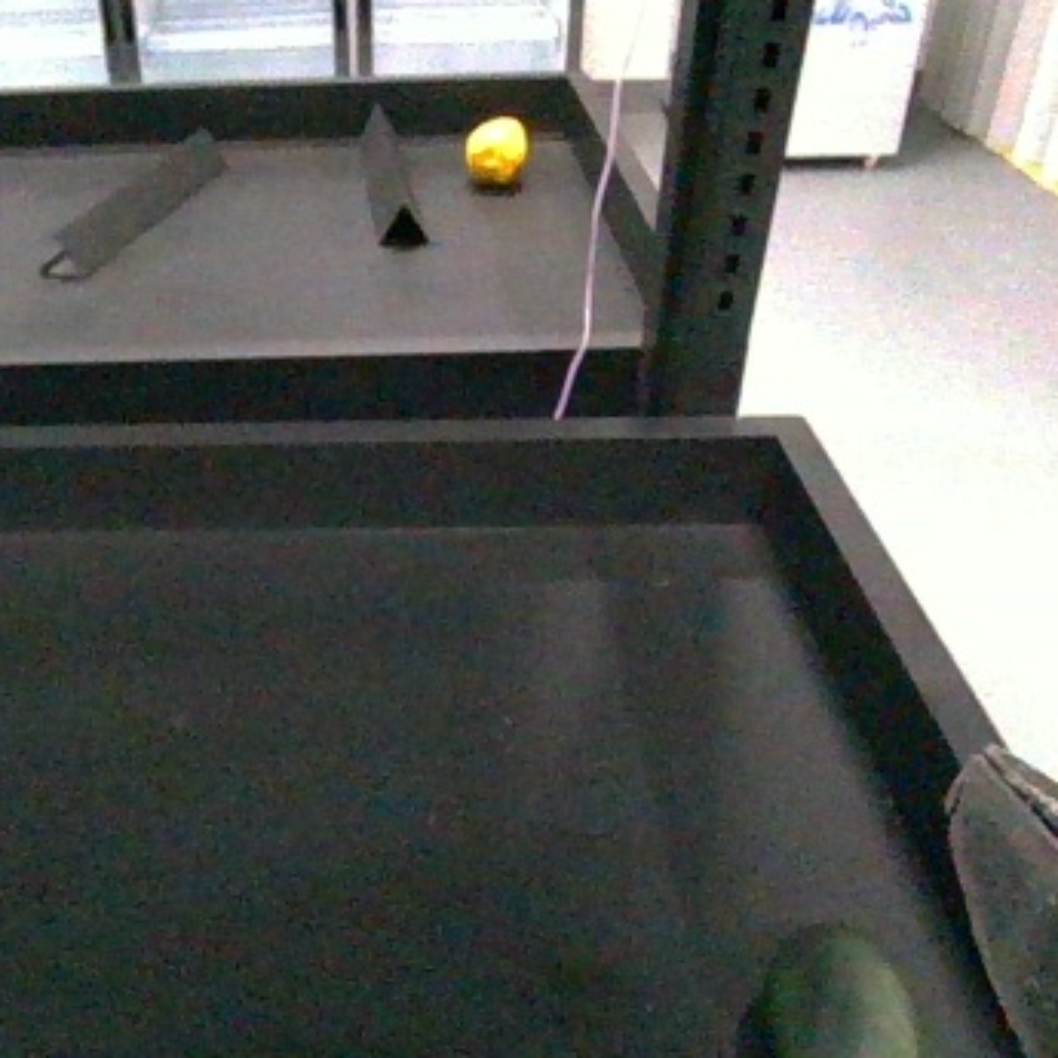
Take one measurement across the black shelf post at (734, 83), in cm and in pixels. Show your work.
True span ~ 7.1 cm
Edges: (673, 73), (794, 94)
Span in pixels = sqrt((794 - 673)**2 + (94 - 73)**2) = 123 px
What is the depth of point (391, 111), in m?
1.51
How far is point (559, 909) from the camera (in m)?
0.56
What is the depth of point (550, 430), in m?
0.80
